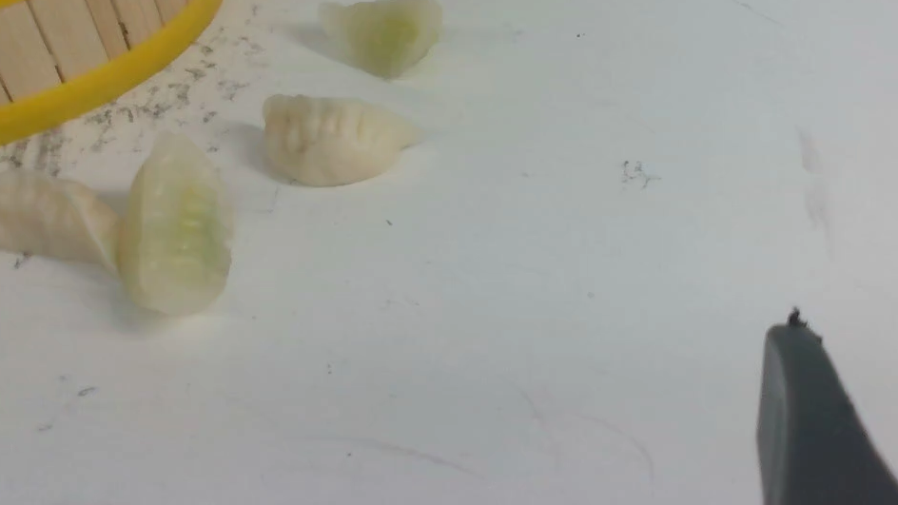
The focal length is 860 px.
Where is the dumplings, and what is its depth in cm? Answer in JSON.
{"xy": [335, 141], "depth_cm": 30.4}
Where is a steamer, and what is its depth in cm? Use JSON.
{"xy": [68, 26], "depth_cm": 32.2}
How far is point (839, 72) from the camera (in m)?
0.355
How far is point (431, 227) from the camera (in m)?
0.296
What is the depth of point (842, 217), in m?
0.296
